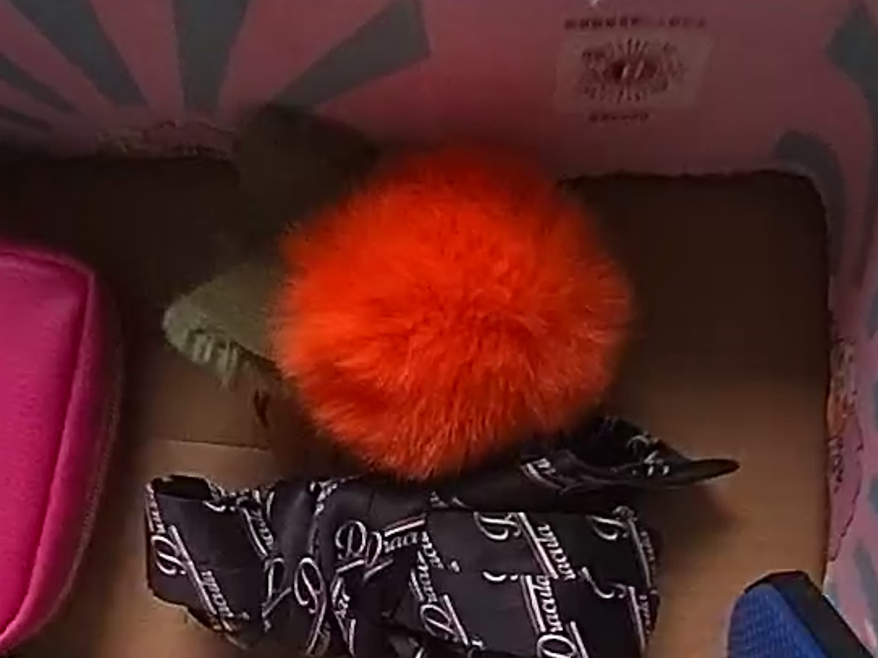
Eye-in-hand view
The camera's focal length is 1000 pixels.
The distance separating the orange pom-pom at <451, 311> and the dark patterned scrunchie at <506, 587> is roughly 57 millimetres.
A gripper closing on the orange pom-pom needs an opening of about 69 millimetres.
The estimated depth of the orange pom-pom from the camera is 183 millimetres.
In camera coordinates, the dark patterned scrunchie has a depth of 191 millimetres.
